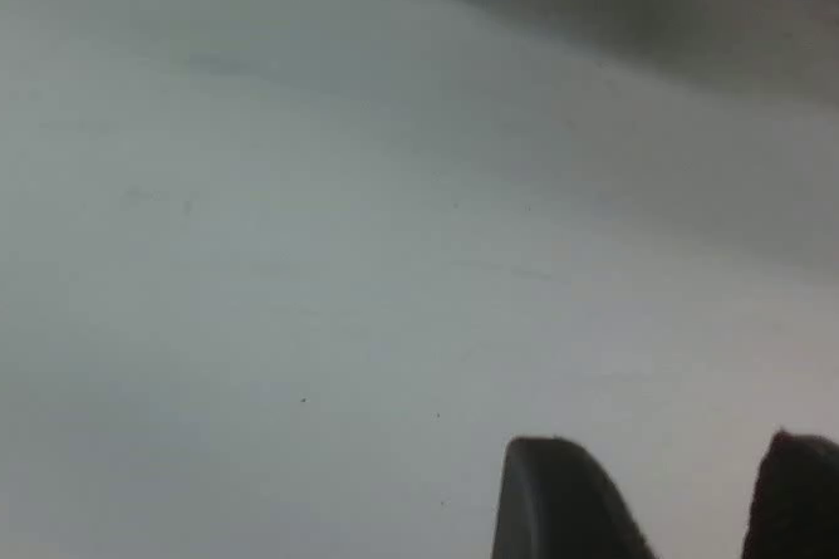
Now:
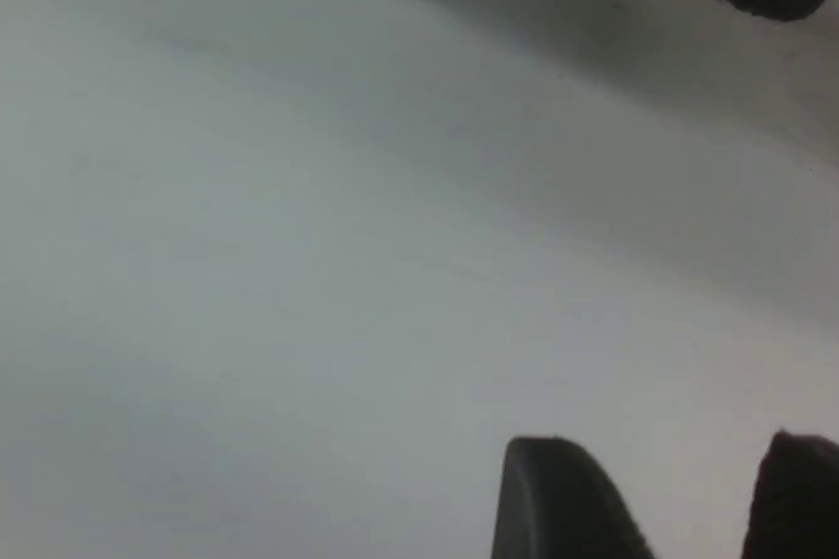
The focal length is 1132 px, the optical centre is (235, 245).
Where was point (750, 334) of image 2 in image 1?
[813, 313]
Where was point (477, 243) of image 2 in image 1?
[526, 242]
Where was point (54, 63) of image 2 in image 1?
[96, 99]
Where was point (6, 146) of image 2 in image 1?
[55, 184]
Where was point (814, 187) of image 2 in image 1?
out of view
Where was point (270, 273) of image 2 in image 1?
[320, 288]
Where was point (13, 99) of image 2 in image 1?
[58, 138]
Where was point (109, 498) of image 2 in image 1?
[176, 521]
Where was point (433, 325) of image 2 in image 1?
[487, 329]
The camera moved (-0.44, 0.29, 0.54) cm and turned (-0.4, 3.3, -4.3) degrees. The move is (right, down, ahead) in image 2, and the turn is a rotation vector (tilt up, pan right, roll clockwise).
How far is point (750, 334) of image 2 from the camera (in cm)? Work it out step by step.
In image 1: (813, 313)
Lens distortion: small
With the camera's turn undone = (813, 313) rotated by (0.4, -3.3, 4.3) degrees = (727, 343)
Parallax in x = 727 - 750 = -23 px
Pixels from centre = 727 - 235 = 492 px
Depth = (focal length * move right - pixels from centre * move ahead) / parallax = (1132 * (-0.44) - 492 * 0.54) / (-23) = (-498.08 - 265.68) / (-23) = -763.76 / (-23) = 33.2 cm
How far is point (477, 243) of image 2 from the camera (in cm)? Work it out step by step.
In image 1: (526, 242)
Lens distortion: small
With the camera's turn undone = (526, 242) rotated by (0.4, -3.3, 4.3) degrees = (457, 253)
Parallax in x = 457 - 477 = -20 px
Pixels from centre = 457 - 235 = 222 px
Depth = (focal length * move right - pixels from centre * move ahead) / parallax = (1132 * (-0.44) - 222 * 0.54) / (-20) = (-498.08 - 119.88) / (-20) = -617.96 / (-20) = 30.9 cm
